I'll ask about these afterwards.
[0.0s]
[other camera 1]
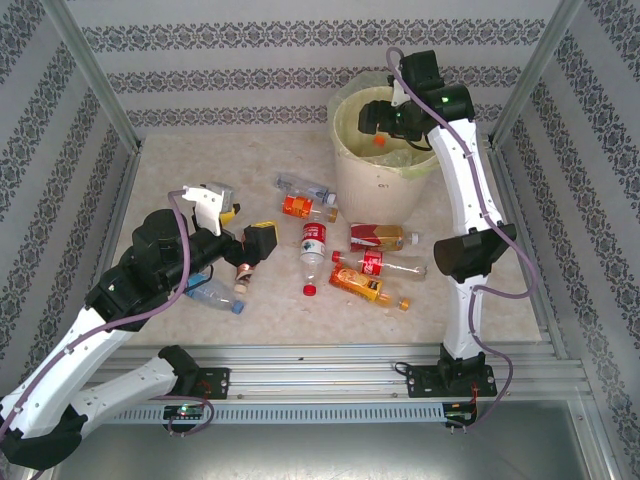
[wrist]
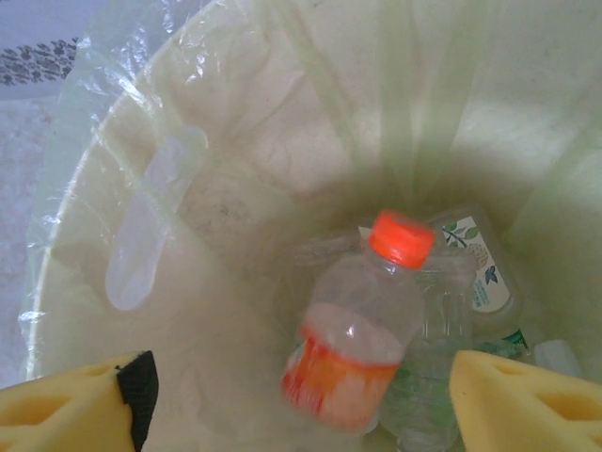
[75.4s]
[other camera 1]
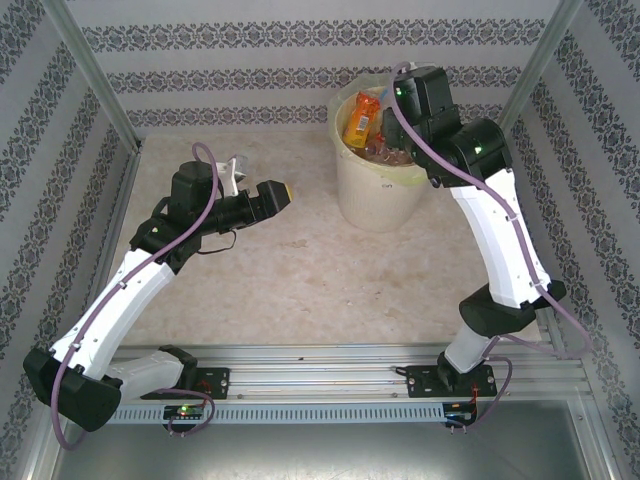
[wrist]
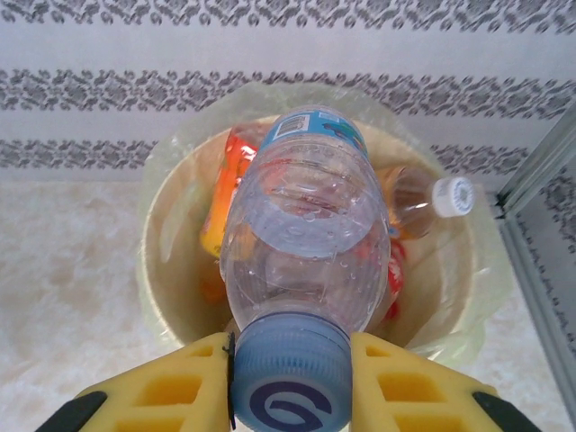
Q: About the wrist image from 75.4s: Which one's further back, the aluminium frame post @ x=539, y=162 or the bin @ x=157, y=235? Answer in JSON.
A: {"result": "aluminium frame post"}
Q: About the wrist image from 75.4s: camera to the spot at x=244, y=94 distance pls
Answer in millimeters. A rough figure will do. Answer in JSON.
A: {"result_mm": 347}
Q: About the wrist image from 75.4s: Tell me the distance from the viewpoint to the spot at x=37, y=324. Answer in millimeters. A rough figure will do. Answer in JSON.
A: {"result_mm": 531}
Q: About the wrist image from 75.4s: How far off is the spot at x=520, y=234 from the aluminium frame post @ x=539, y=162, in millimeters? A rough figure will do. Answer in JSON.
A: {"result_mm": 138}
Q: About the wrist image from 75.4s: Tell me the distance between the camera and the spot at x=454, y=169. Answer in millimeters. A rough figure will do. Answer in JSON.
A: {"result_mm": 654}
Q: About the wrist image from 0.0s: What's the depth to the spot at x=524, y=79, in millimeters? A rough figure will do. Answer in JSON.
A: {"result_mm": 170}
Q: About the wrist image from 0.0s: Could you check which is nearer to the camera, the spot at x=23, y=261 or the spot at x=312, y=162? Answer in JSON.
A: {"result": "spot at x=312, y=162"}
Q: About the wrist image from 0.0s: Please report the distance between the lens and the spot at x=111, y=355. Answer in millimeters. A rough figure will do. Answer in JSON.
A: {"result_mm": 150}
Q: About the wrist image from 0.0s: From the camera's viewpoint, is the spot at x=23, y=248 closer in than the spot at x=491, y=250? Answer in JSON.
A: {"result": false}
